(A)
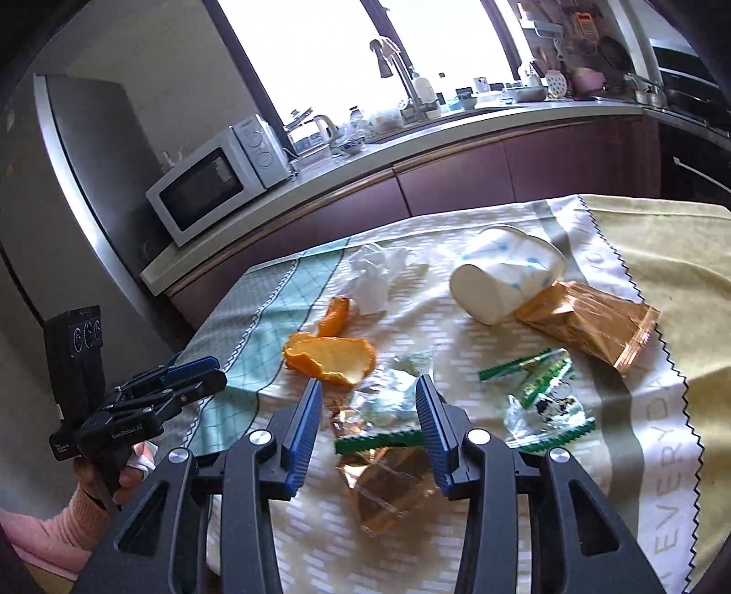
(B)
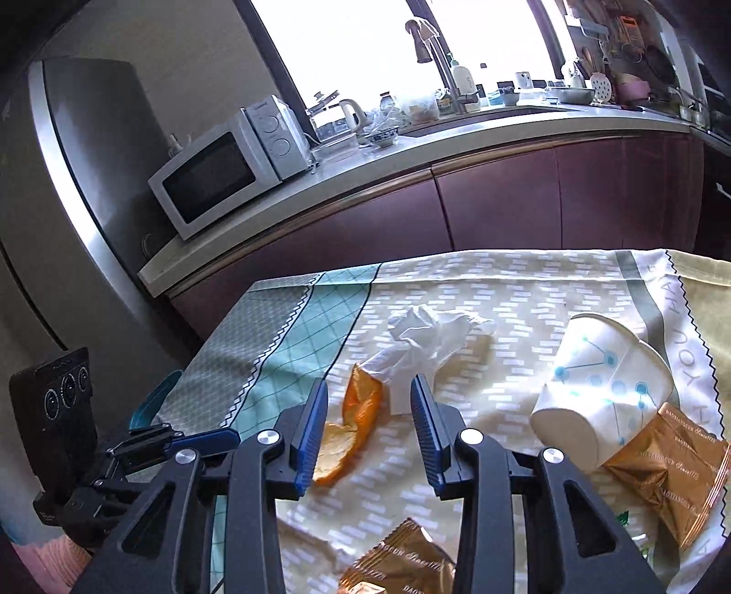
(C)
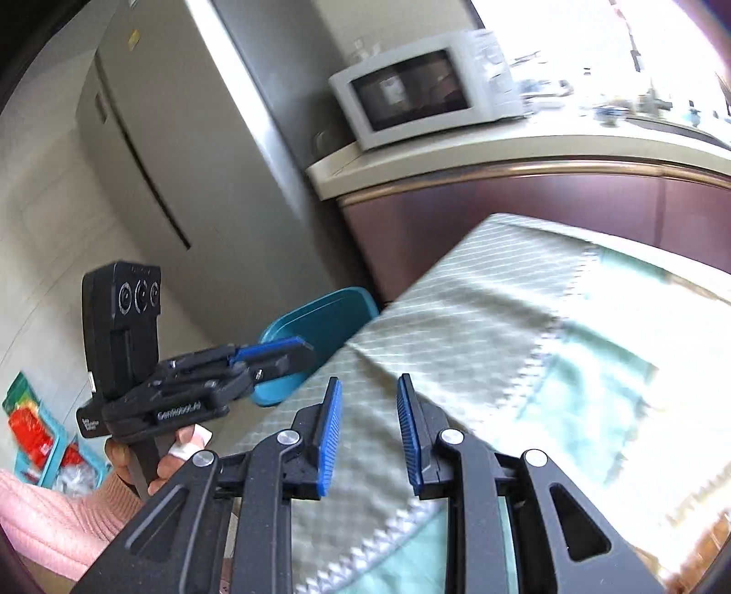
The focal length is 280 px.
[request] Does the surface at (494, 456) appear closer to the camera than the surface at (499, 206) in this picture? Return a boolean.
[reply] true
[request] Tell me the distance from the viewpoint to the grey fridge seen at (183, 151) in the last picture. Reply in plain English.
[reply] That's 49.6cm.
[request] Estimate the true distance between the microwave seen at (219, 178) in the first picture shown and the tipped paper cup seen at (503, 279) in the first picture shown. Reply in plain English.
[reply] They're about 83.7cm apart.
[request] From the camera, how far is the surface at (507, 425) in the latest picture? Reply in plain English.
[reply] 16.0cm.
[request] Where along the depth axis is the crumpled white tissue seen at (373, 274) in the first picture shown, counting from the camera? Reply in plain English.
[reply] The crumpled white tissue seen at (373, 274) in the first picture shown sits about 25.7cm away.
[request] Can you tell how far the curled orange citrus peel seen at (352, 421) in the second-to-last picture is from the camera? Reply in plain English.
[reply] 18.7cm.
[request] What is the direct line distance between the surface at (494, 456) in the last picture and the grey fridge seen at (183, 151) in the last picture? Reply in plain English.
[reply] It comes to 79.4cm.
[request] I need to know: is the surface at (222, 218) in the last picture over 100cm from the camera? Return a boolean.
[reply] false
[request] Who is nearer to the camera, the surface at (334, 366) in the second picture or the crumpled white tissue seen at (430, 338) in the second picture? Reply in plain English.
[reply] Going with the crumpled white tissue seen at (430, 338) in the second picture.
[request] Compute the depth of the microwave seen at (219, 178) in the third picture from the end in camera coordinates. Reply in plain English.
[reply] Roughly 68.8cm from the viewpoint.
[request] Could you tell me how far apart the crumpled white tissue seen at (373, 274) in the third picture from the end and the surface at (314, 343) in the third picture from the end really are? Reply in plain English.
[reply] Around 8.5cm.
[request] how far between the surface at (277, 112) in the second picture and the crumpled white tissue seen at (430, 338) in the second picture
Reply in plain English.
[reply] Somewhere around 70.1cm.
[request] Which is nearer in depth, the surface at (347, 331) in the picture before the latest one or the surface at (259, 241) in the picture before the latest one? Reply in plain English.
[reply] The surface at (347, 331) in the picture before the latest one, by the look of it.
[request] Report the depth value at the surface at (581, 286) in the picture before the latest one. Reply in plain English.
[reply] 19.8cm.
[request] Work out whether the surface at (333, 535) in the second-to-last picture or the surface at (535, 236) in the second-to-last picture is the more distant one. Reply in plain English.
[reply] Farther: the surface at (535, 236) in the second-to-last picture
